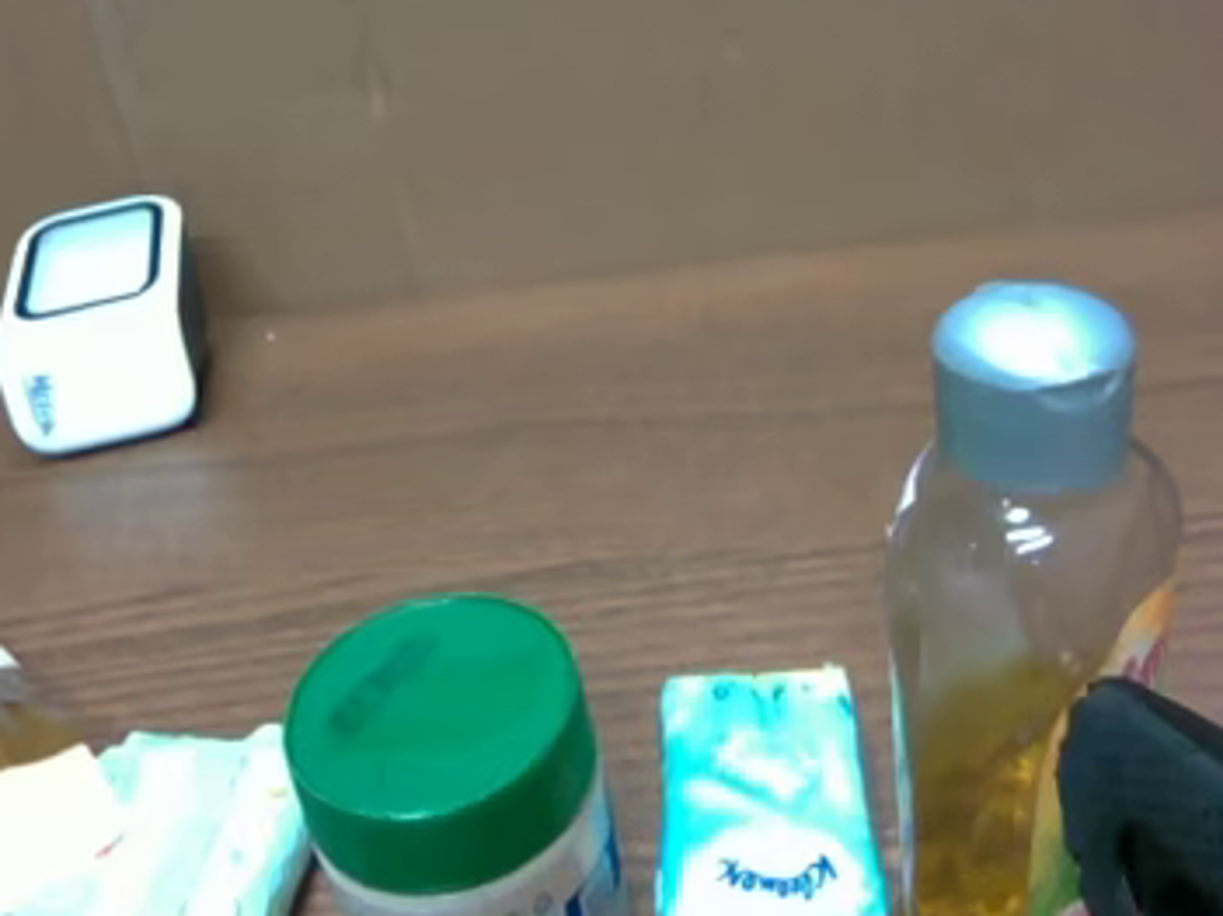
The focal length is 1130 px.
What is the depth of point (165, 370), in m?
0.54
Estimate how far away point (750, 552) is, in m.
0.39
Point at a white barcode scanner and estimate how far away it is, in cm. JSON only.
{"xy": [99, 322], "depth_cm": 53.1}
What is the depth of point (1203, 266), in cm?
51.5
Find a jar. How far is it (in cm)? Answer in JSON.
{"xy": [440, 743], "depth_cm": 23.0}
